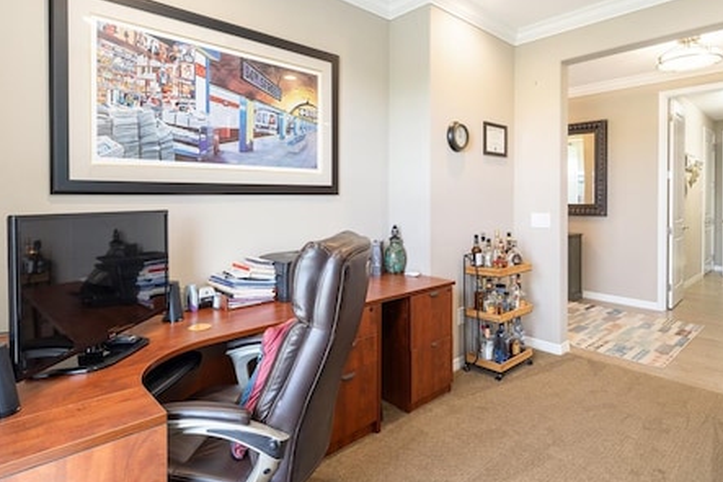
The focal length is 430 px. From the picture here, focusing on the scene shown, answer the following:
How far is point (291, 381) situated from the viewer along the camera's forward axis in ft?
4.24

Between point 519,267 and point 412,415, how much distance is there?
1.32m

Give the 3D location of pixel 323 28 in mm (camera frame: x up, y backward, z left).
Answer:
(1394, -2754, 234)

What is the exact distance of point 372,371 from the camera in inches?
92.6

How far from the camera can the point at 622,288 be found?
15.9ft

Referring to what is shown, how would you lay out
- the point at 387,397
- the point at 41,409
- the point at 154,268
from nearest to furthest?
1. the point at 41,409
2. the point at 154,268
3. the point at 387,397

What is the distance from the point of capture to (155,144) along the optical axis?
7.14 ft

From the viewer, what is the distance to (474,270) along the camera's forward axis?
310 cm

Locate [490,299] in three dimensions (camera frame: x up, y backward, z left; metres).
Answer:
(-0.43, -3.19, -0.98)

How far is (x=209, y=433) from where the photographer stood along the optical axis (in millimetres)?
1266

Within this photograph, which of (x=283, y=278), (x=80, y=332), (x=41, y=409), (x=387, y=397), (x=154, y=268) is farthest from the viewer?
(x=387, y=397)

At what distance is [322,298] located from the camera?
126 cm

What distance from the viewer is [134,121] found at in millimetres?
2110

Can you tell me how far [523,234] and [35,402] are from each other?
128 inches

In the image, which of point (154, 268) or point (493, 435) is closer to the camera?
point (154, 268)

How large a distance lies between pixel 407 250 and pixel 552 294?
1.33m

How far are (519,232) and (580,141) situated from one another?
7.72 feet

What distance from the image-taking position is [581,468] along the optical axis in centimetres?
205

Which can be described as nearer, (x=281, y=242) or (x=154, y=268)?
(x=154, y=268)

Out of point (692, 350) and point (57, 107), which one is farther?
point (692, 350)

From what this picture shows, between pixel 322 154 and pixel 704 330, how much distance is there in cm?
393

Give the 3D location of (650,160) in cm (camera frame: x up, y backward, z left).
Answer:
(90, -448, -325)

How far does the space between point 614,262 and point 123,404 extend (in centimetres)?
514
